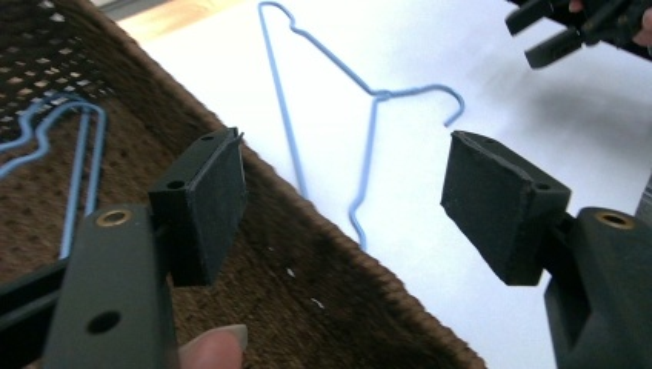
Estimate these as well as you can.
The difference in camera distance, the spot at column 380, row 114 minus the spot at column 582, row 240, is 283 mm.
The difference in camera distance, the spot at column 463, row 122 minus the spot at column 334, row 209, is 72 mm.
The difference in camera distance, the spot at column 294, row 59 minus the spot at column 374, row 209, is 102 mm.
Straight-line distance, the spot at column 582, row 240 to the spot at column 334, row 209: 220 mm.
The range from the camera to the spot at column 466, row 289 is 254 mm.
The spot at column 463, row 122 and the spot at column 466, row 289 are 183 mm apart.
